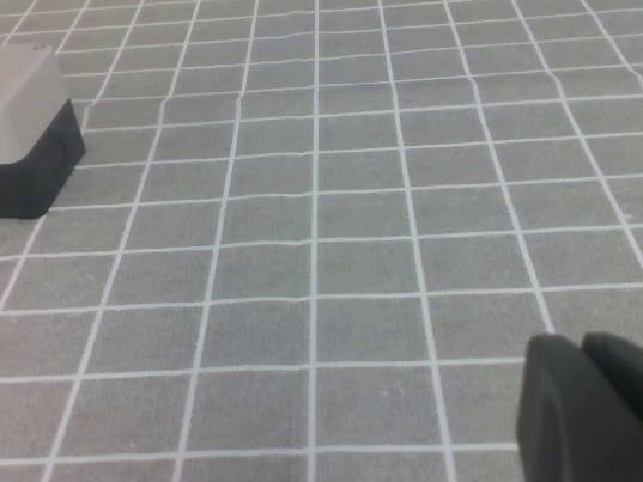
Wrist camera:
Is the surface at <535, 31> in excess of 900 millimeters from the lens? no
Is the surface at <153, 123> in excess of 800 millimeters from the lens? no
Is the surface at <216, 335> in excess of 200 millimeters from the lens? yes
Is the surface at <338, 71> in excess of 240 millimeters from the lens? yes
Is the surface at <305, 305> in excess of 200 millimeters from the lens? yes
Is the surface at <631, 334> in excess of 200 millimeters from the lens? yes
